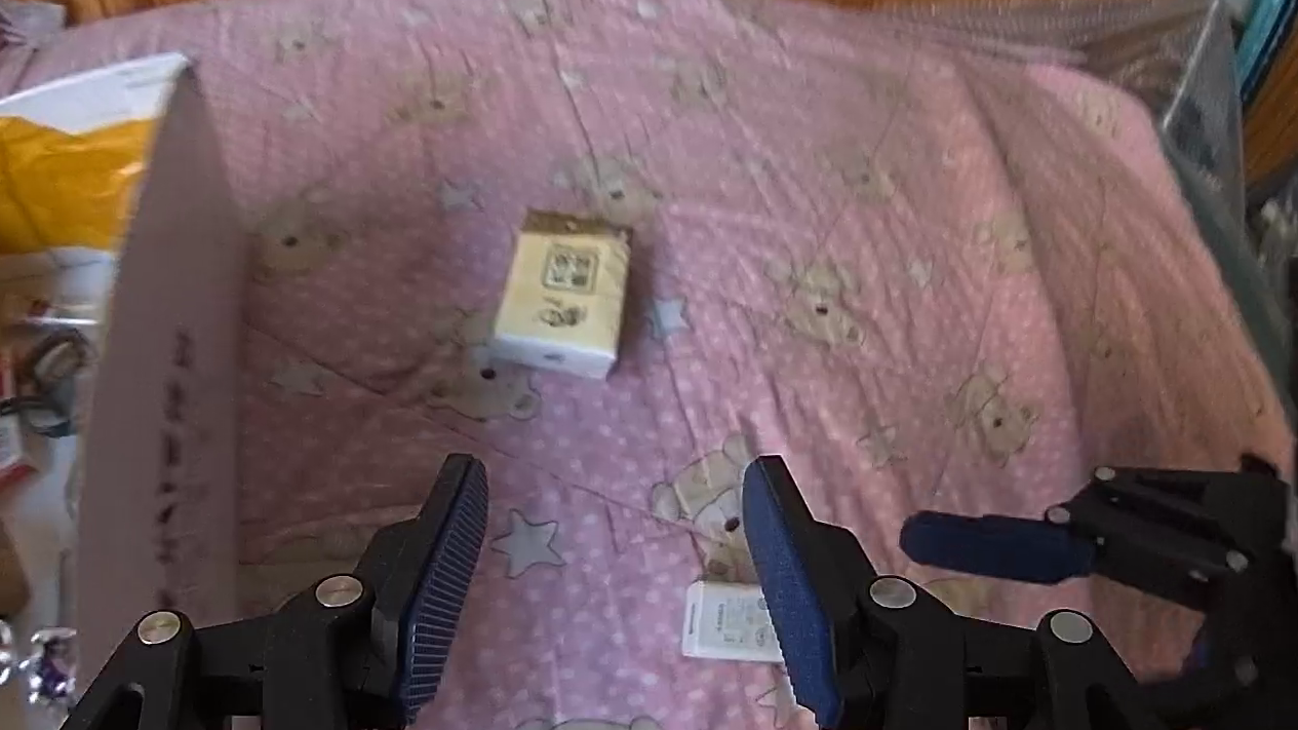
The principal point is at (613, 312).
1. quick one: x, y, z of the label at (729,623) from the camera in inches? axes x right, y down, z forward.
1.8, 4.6, 8.3
